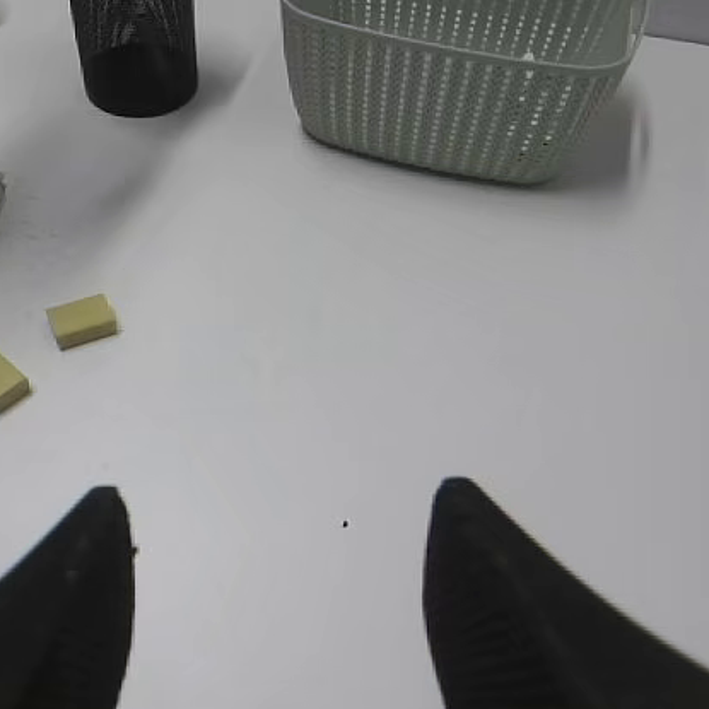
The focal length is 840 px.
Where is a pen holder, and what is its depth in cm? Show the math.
Pixel: (135, 40)
Endpoints: (81, 57), (195, 57)
Size in the image = 195 - 81 = 114 px
True size: about 7.1 cm
Depth = focal length * true size / size in the image = 840 * 7.1 / 114 = 52.3 cm
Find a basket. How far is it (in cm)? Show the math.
Pixel: (468, 86)
Endpoints: (291, 90), (614, 90)
Size in the image = 614 - 291 = 323 px
True size: about 18.2 cm
Depth = focal length * true size / size in the image = 840 * 18.2 / 323 = 47.3 cm
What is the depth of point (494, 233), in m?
0.481
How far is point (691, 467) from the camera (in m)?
0.385
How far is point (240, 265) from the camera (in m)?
0.459
